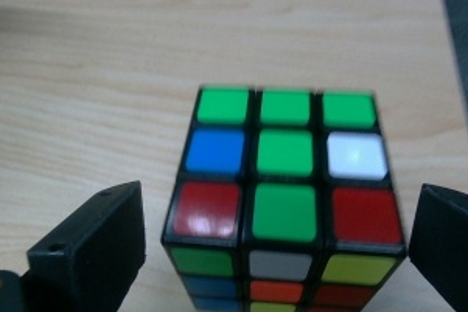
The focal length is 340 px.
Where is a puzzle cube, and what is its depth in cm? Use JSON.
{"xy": [285, 202], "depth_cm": 8.2}
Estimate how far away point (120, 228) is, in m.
0.076
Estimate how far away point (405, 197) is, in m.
0.148
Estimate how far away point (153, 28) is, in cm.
23.7
